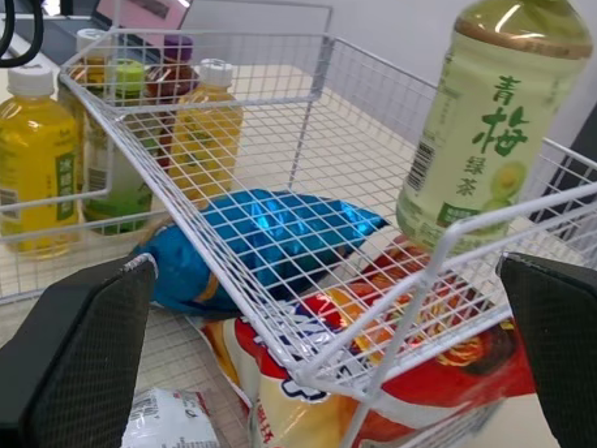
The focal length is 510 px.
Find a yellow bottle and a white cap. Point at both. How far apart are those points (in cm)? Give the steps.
Yellow bottle: at (33, 132), depth ≈ 38.5 cm
White cap: at (33, 80), depth ≈ 37.7 cm
Offset in the image plane ≈ 3.8 cm
Depth offset = 38.5 - 37.7 = 0.8 cm
Straight-line distance = sqrt(offset in the image plane^2 + depth offset^2) = sqrt(3.8^2 + 0.8^2) = 3.9 cm
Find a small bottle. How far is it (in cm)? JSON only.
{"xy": [172, 80], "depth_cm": 42.8}
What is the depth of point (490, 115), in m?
0.222
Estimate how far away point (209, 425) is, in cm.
31.3
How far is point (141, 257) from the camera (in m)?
0.095
